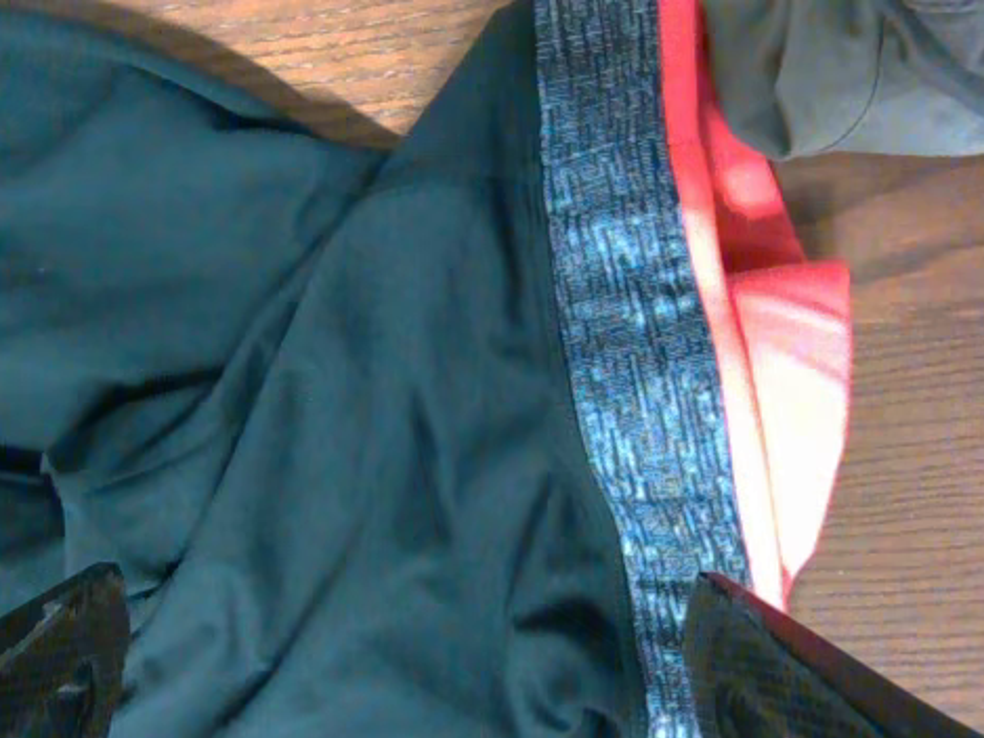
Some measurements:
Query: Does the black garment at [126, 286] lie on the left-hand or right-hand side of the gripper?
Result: Left
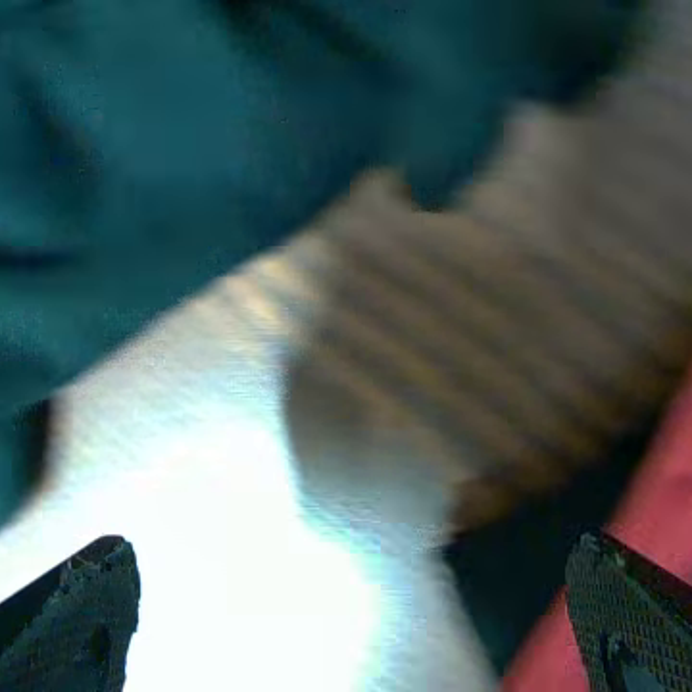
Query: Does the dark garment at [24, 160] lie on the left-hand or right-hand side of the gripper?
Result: Left
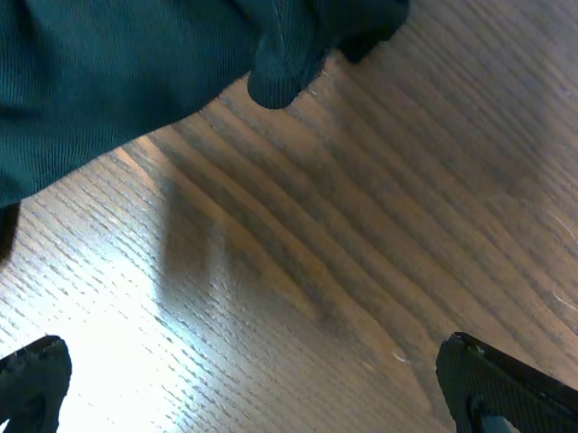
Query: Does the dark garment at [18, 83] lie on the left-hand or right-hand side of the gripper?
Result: Left
